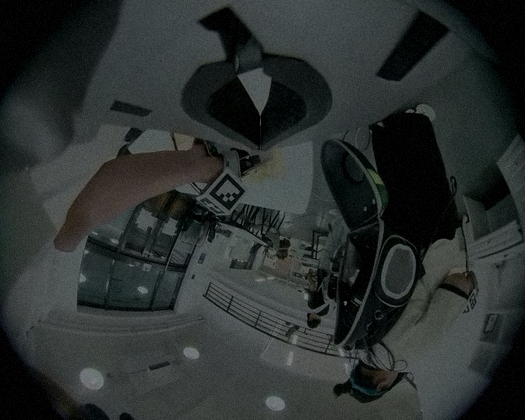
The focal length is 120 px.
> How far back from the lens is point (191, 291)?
approximately 4.27 m
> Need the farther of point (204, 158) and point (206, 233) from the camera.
point (206, 233)
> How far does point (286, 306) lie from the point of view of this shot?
approximately 3.66 m
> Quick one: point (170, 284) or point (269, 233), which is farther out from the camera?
point (170, 284)
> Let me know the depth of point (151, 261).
approximately 3.08 m
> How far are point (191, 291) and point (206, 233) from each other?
approximately 2.64 m
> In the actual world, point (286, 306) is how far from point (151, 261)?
approximately 4.80 m
